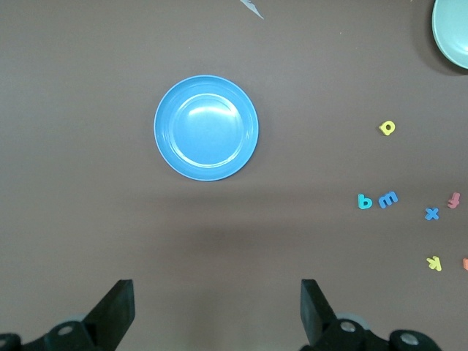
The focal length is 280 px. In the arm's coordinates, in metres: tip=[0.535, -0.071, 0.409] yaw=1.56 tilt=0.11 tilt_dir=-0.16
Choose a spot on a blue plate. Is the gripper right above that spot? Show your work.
Blue plate: at (205, 120)
Going straight down, the gripper lands at: (234, 171)
Offset right in the image ~ -0.053 m
Offset up in the image ~ 0.097 m
Image right, in the arm's axes = (cos(yaw), sin(yaw)) = (cos(1.56), sin(1.56)) = (0.011, 1.000)
Image up, in the arm's axes = (-sin(yaw), cos(yaw)) = (-1.000, 0.011)
Move = offset right * image right + offset up * image up = -0.053 * (0.011, 1.000) + 0.097 * (-1.000, 0.011) = (-0.098, -0.052) m
New position = tip + move = (0.535, -0.071) + (-0.098, -0.052) = (0.437, -0.123) m
Distance to move = sqrt((-0.098)**2 + (-0.052)**2) = 0.111 m
Lined up (within 0.02 m)? 0.111 >= 0.02, so no
